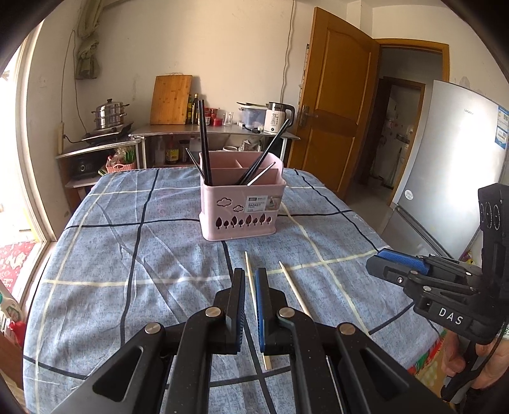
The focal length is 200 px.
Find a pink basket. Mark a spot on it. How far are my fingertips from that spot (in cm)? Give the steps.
Where the fingertips would meet: pixel (251, 273), depth: about 13.1 cm
Pink basket: pixel (234, 211), depth: about 34.0 cm
Ahead = object depth - fingertip depth = 34.0 - 13.1 = 20.9 cm
Right of the fingertips: about -3.1 cm
Down from the fingertips: about -5.4 cm
Distance = sqrt(ahead^2 + right^2 + down^2) = sqrt(20.9^2 + (-3.1)^2 + (-5.4)^2) = 21.8 cm
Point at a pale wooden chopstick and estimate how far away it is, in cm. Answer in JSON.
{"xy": [267, 364], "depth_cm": 18.8}
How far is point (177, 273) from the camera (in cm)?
28.0
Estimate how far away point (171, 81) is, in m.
1.172
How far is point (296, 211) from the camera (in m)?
0.477
